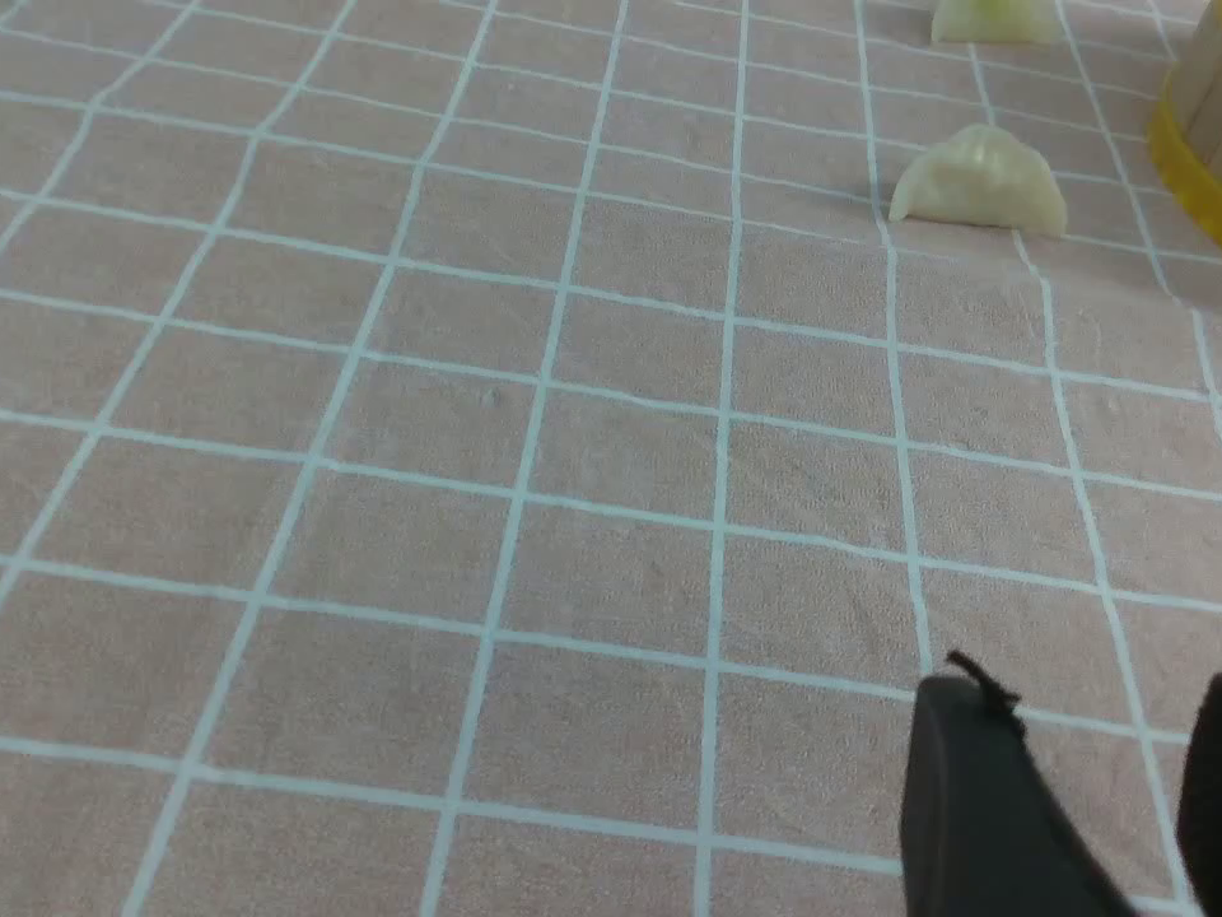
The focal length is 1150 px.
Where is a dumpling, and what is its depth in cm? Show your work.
Position in the image: (979, 180)
Opposite edges: (907, 168), (1055, 183)
Apparent size = √((1055 − 907)² + (183 − 168)²) = 149 px
True size ≈ 4.9 cm
Distance from the camera = focal length × true size ÷ apparent size = 1150 × 4.9 ÷ 149 = 37.8 cm
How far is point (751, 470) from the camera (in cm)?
28.7
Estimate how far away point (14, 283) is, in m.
0.290
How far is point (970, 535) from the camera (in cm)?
28.4
